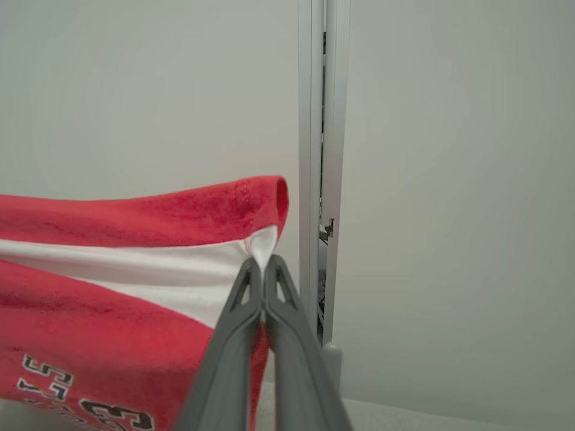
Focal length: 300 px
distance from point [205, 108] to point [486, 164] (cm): 40.6
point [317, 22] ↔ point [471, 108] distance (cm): 22.5
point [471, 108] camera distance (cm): 39.8
